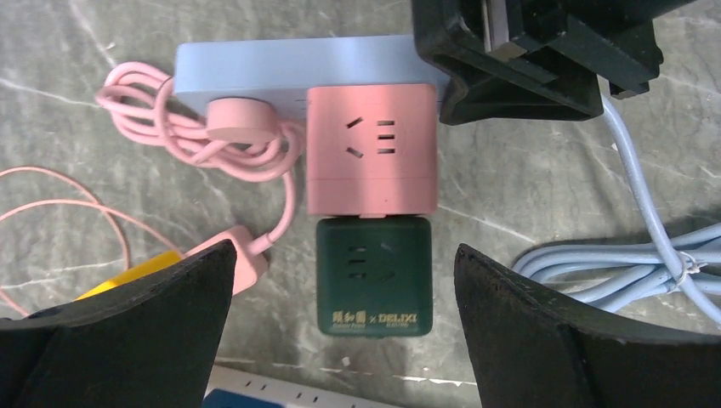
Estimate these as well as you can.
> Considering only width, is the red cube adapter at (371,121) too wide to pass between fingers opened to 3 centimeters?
yes
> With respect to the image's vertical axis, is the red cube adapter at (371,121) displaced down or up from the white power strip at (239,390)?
up
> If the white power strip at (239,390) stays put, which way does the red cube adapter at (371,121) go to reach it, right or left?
left
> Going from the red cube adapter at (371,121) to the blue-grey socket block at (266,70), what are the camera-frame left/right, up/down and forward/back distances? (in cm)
left: 5.1, up: 2.8, forward: 1.2
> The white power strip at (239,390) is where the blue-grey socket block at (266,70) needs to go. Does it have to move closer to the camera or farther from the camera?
farther
